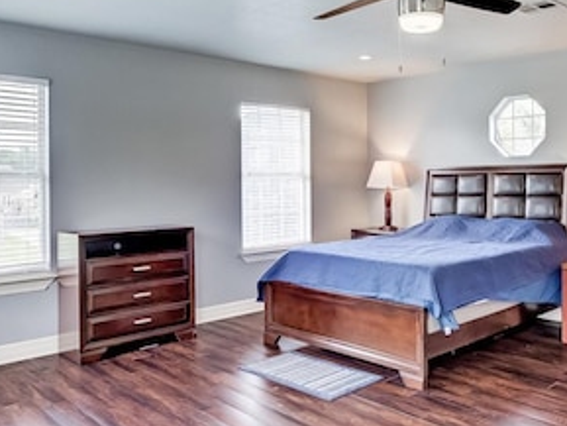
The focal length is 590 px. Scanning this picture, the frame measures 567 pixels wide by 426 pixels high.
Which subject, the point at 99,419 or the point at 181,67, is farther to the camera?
the point at 181,67

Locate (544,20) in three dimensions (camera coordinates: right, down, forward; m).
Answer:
(1.93, -1.42, 4.06)

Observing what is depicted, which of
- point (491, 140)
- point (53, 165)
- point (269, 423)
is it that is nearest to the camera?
point (269, 423)

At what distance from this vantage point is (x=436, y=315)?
3.57m

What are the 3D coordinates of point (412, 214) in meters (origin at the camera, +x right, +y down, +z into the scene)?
(1.48, 0.01, 6.52)

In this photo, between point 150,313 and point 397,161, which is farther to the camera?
point 397,161

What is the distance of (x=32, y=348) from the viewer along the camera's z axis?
186 inches

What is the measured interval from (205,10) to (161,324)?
97.3 inches

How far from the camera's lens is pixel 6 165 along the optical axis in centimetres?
460

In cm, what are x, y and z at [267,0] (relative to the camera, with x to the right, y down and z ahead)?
(-9, -140, 381)

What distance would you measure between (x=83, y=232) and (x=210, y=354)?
133 centimetres

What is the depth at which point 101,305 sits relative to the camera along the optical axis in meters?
4.61

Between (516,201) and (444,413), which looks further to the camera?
(516,201)

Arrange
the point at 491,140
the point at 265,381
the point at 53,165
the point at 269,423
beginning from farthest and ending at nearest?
the point at 491,140
the point at 53,165
the point at 265,381
the point at 269,423

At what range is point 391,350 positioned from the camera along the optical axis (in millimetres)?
3863

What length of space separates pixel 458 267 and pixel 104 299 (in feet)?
8.56

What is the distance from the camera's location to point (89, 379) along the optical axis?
4.17 m

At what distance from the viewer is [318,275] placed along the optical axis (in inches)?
168

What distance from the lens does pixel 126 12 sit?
13.8 feet

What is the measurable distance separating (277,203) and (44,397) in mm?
3043

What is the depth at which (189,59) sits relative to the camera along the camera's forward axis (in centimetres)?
548

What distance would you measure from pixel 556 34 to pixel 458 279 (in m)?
2.25

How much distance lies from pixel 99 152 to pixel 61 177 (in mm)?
357
